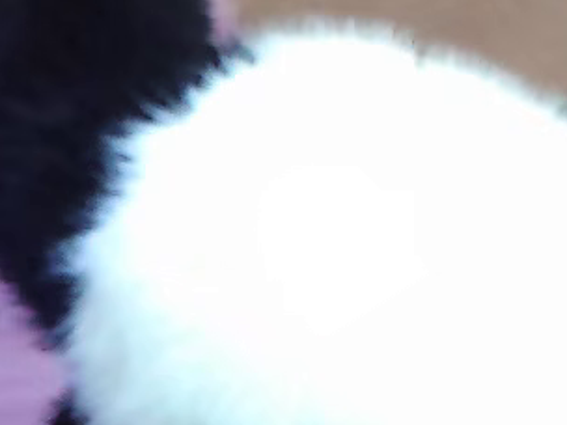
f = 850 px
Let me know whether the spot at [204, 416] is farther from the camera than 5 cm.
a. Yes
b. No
a.
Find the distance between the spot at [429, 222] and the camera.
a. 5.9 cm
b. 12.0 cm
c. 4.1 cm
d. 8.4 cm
d.
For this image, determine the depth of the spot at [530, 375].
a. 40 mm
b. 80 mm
b.
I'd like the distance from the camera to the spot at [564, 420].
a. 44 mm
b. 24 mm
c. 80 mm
c.
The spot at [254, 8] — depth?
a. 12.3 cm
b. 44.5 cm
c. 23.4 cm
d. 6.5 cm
c.
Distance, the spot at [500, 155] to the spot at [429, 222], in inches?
0.4 in.
